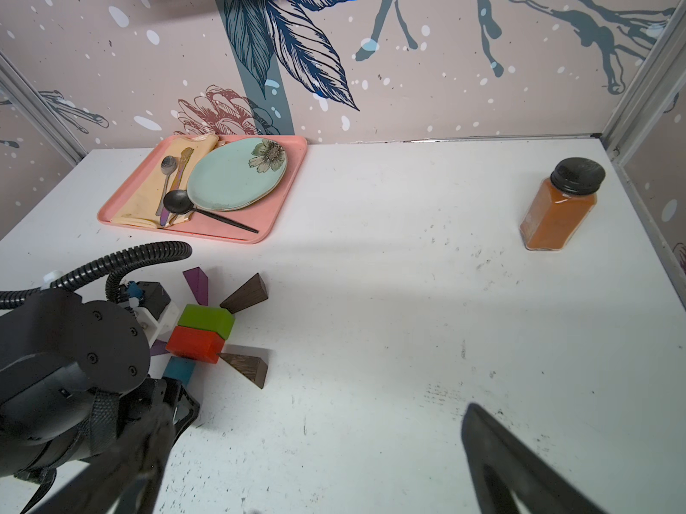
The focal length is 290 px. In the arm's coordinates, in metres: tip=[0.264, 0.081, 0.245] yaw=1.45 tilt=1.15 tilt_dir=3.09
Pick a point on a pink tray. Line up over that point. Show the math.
Pink tray: at (258, 215)
Where the gripper would land: (356, 476)
Offset right in the picture ≈ -0.143 m
Offset up in the picture ≈ 0.344 m
Picture right, in the arm's axes = (cos(yaw), sin(yaw)) = (cos(1.45), sin(1.45)) = (0.121, 0.993)
Picture up, in the arm's axes = (-sin(yaw), cos(yaw)) = (-0.993, 0.121)
Move = offset right × picture right + offset up × picture up = -0.143 × (0.121, 0.993) + 0.344 × (-0.993, 0.121) = (-0.359, -0.100) m
Target = tip + move = (0.264, 0.081) + (-0.359, -0.100) = (-0.095, -0.019) m
Length of the move = √((-0.359)² + (-0.100)²) = 0.373 m
Already lined up (within 0.02 m)? 0.373 ≥ 0.02, so no
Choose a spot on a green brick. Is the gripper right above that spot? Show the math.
Green brick: at (206, 318)
Where the gripper would land: (356, 476)
Offset right in the picture ≈ -0.179 m
Offset up in the picture ≈ 0.154 m
Picture right, in the arm's axes = (cos(yaw), sin(yaw)) = (cos(1.45), sin(1.45)) = (0.121, 0.993)
Picture up, in the arm's axes = (-sin(yaw), cos(yaw)) = (-0.993, 0.121)
Move = offset right × picture right + offset up × picture up = -0.179 × (0.121, 0.993) + 0.154 × (-0.993, 0.121) = (-0.175, -0.159) m
Target = tip + move = (0.264, 0.081) + (-0.175, -0.159) = (0.089, -0.078) m
Length of the move = √((-0.175)² + (-0.159)²) = 0.236 m
Lined up (within 0.02 m)? 0.236 ≥ 0.02, so no
